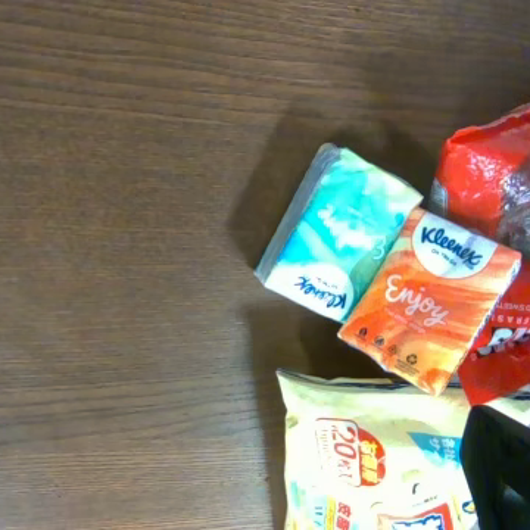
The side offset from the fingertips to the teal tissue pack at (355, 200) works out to 59 mm to the right.
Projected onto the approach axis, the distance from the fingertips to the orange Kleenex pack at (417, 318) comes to 116 mm.
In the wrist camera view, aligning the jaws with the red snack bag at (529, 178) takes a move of 136 mm to the right and 13 mm up.
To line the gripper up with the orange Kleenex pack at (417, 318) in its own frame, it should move 86 mm to the right and 46 mm down.
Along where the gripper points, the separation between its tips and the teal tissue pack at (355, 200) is 144 mm.
